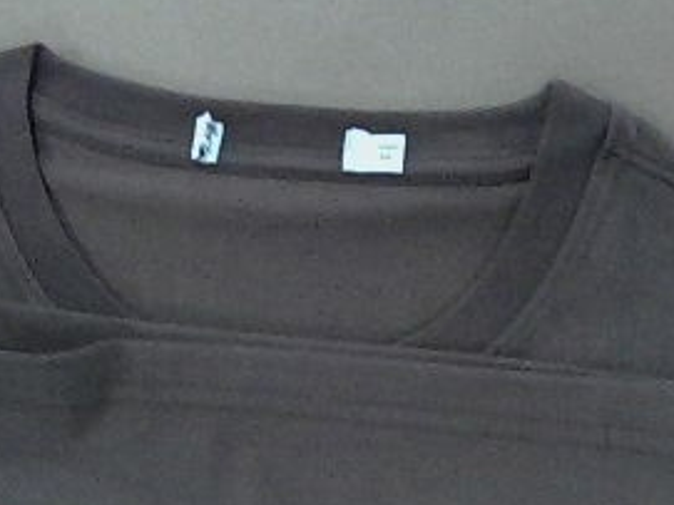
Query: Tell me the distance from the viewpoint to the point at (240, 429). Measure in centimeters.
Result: 36.3
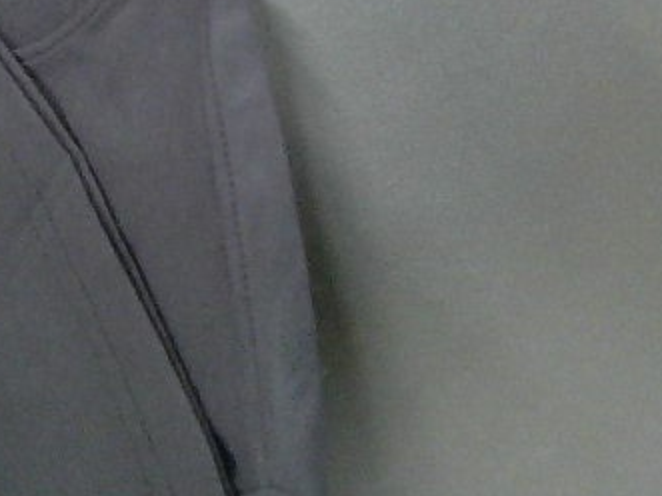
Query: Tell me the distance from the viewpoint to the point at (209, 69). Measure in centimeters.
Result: 23.0
